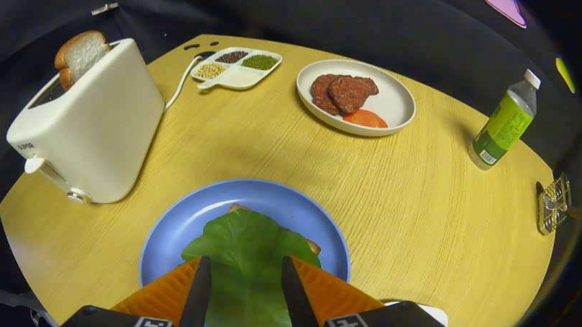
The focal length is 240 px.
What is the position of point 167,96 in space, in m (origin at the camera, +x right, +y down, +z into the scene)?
(-0.230, -0.151, 0.391)

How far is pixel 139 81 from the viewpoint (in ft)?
0.851

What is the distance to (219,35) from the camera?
1.991ft

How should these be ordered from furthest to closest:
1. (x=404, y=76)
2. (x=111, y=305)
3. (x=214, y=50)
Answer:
(x=214, y=50) > (x=404, y=76) > (x=111, y=305)

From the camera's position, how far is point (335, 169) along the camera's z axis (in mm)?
300

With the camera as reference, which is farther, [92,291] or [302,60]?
[302,60]

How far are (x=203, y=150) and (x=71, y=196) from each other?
7.70 inches

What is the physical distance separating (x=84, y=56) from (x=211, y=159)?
231 millimetres

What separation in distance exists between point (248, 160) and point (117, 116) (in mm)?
179

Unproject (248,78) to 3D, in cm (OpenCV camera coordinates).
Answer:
(-7.3, -18.0, 40.3)

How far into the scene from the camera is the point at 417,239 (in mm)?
241

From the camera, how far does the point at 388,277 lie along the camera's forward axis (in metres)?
0.214

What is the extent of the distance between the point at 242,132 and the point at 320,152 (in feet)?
0.381

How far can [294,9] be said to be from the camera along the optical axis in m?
0.479

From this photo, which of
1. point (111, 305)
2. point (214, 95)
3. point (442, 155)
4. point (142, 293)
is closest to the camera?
point (142, 293)

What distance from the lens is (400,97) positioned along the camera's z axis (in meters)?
0.387

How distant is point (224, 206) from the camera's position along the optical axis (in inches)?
9.69

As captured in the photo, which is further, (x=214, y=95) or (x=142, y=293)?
(x=214, y=95)

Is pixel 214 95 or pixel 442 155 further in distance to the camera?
pixel 214 95

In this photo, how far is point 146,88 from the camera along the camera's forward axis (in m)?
0.280

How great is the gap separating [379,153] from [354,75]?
0.208 meters

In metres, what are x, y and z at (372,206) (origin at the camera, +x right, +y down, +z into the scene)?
(0.099, 0.057, 0.268)

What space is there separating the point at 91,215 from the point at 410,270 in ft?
1.373
